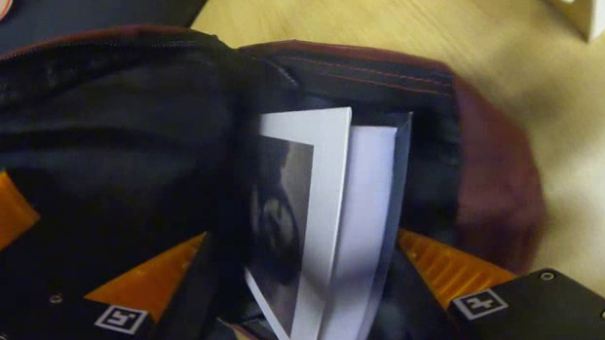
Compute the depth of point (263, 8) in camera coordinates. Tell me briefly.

36.9 cm.

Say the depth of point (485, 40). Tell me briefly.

It's roughly 17.5 cm from the lens.

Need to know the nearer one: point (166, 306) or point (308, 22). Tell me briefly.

Going with point (166, 306).

